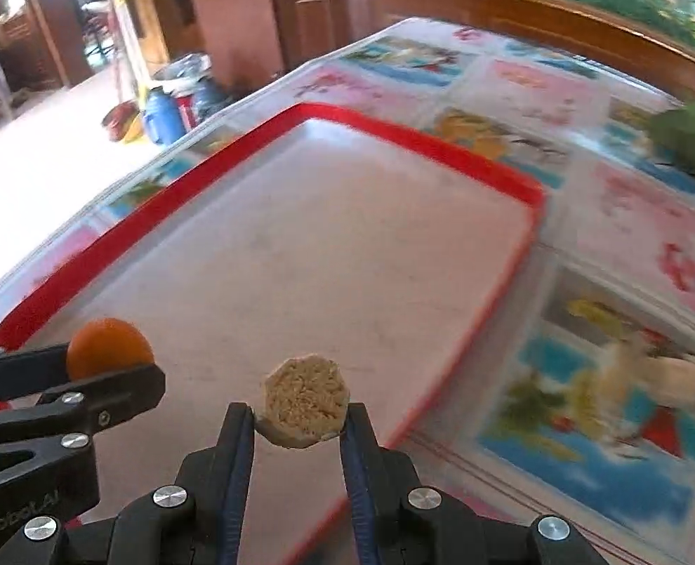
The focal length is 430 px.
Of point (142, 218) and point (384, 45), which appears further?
point (384, 45)

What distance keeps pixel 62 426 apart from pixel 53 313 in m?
0.156

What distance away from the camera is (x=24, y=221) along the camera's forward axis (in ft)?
5.222

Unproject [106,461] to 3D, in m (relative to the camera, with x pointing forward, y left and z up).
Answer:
(0.165, 0.110, -0.083)

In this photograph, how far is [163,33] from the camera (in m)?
1.671

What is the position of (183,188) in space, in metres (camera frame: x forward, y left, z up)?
(0.266, 0.106, 0.063)

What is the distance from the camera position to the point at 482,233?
0.835 ft

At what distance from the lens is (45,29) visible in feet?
7.771

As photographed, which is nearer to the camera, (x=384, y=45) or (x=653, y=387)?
(x=653, y=387)

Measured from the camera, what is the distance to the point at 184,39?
1782mm

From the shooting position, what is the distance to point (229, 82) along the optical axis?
1.568 metres

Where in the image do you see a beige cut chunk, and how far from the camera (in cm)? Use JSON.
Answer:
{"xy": [306, 402], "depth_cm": 11.3}

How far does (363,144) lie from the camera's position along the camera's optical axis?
0.310 metres

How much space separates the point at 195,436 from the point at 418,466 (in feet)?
0.324

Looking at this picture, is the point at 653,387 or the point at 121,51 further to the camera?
the point at 121,51

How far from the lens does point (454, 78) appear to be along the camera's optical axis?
413 mm

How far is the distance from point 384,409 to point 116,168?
6.530 feet

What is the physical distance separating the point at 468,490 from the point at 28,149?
2990 mm
